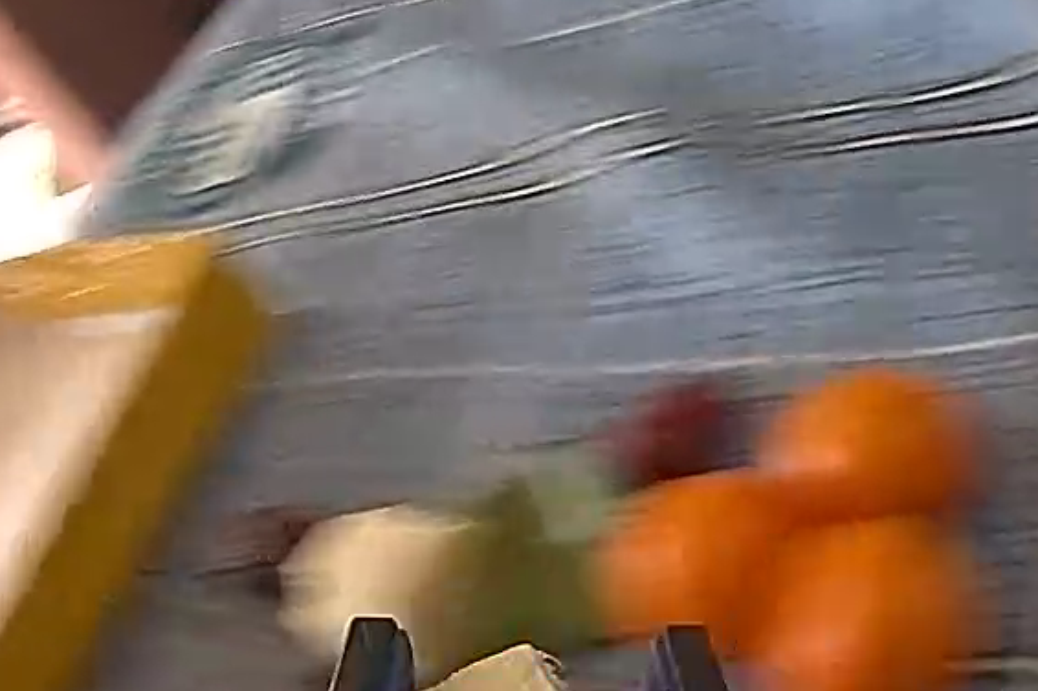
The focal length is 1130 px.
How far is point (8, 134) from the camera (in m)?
2.39
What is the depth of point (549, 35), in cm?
40.2
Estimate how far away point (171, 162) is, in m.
0.54
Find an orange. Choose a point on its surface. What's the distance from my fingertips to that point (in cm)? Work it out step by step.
Where the fingertips would meet: pixel (524, 671), depth: about 12.9 cm
Orange: pixel (873, 440), depth: about 19.4 cm
Forward = object depth - fingertip depth = 19.4 - 12.9 = 6.5 cm
Right of the fingertips: about 6.3 cm
Down from the fingertips: about -2.2 cm
Straight-line distance = sqrt(forward^2 + right^2 + down^2) = sqrt(6.5^2 + 6.3^2 + (-2.2)^2) = 9.3 cm
